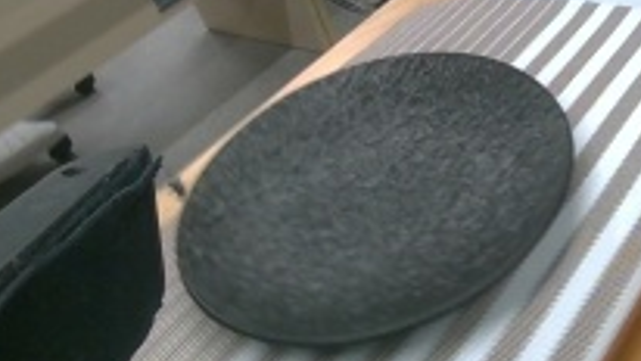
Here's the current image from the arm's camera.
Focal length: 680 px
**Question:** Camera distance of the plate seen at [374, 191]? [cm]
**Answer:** Roughly 35.3 centimeters.

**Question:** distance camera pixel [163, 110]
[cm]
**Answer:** Roughly 186.4 centimeters.

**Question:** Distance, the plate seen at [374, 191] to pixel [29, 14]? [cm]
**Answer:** Roughly 115.2 centimeters.

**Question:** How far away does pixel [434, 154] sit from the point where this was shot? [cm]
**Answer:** Roughly 35.8 centimeters.

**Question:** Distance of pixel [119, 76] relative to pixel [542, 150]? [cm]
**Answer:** Roughly 196.1 centimeters.

